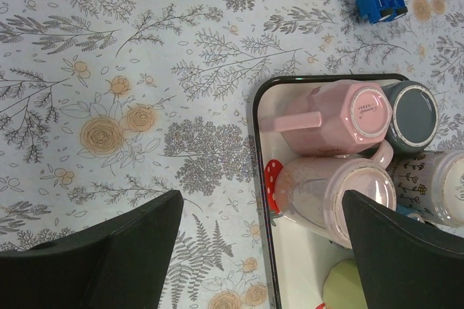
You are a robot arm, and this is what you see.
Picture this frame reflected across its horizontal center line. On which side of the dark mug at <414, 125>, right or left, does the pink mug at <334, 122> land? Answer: left
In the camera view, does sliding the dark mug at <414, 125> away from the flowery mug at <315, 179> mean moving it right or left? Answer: right
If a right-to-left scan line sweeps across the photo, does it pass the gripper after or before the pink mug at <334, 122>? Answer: after
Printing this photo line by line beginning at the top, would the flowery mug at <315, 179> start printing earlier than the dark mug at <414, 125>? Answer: no
